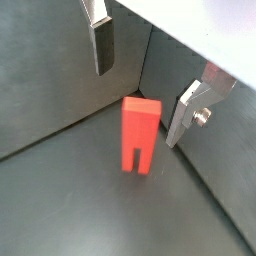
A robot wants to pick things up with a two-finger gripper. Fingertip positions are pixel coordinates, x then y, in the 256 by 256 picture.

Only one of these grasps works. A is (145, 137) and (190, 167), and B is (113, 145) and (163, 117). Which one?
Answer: B

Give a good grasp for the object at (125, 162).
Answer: [[115, 127], [163, 130]]

